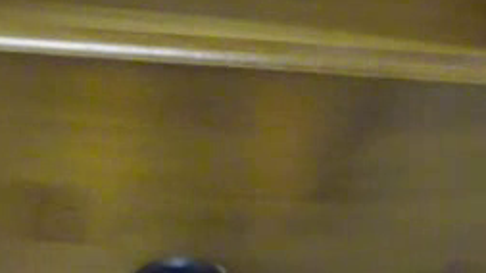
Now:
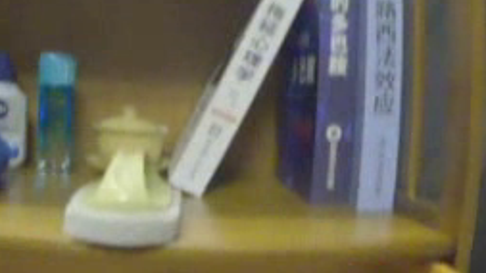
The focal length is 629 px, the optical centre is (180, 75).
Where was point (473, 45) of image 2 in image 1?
out of view
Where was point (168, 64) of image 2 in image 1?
out of view
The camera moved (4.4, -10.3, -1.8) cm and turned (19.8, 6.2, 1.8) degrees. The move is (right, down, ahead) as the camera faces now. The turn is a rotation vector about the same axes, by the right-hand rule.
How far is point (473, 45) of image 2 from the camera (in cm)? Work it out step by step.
Same point in image 1: out of view, so can't triangulate
Depth ≈ 40.3 cm
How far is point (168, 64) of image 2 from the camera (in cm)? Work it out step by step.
Same point in image 1: out of view, so can't triangulate
Depth ≈ 74.5 cm
